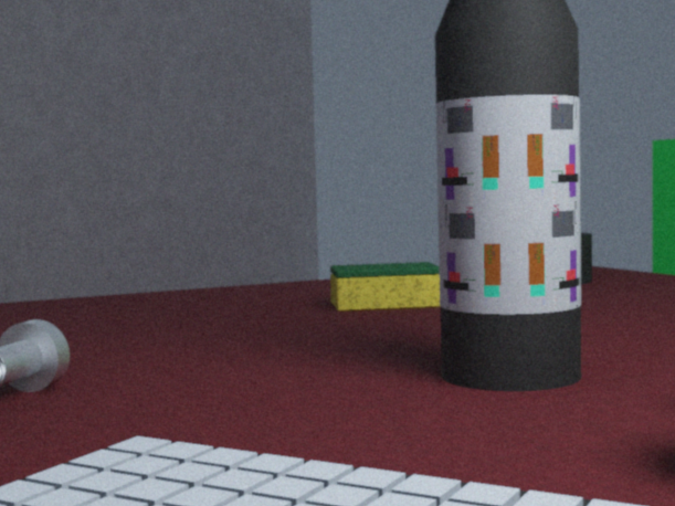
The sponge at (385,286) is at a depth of 799 millimetres.
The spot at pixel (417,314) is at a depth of 772 millimetres.
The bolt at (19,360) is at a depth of 498 millimetres.
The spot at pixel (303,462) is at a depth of 324 millimetres.
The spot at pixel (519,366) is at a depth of 488 millimetres.
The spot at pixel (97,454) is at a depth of 337 millimetres.
